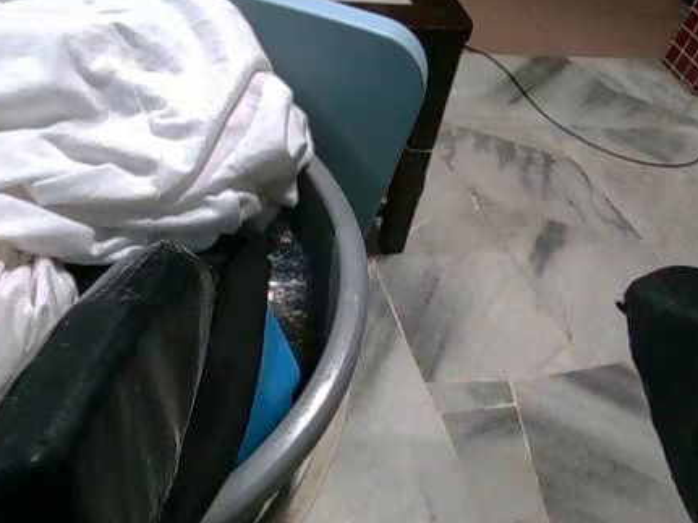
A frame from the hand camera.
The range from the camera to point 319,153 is 46.3 cm.
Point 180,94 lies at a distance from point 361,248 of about 12.3 cm.
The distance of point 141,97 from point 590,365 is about 92.3 cm.
